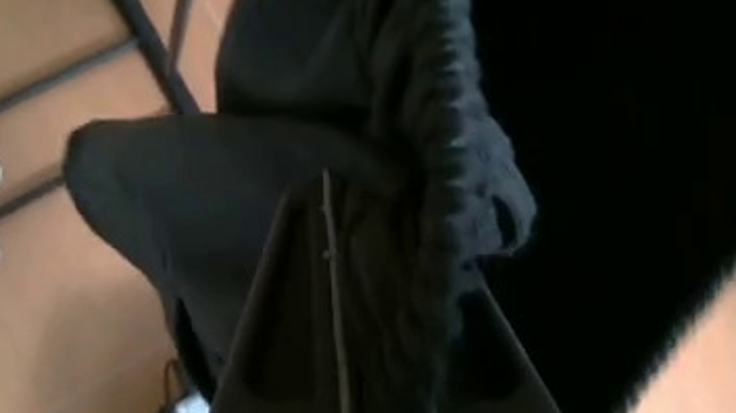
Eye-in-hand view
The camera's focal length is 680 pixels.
1. What's the depth to the surface at (x=38, y=366)?
Approximately 1119mm.
2. How far from the surface at (x=172, y=44) is the surface at (x=84, y=353)?
Approximately 558mm.
3. What is the direct line distance between the surface at (x=94, y=36) and the surface at (x=63, y=309)?
~500mm
4. The surface at (x=23, y=309) and the surface at (x=38, y=366): distance?
Roughly 101mm in a straight line.
5. Between the surface at (x=172, y=44) and the surface at (x=94, y=36), which is at greater depth?
The surface at (x=94, y=36) lies farther out.
6. Estimate how far from the lens the surface at (x=63, y=309) is.
About 1146mm from the camera.
7. distance camera the surface at (x=84, y=353)
It's roughly 1149mm from the lens.
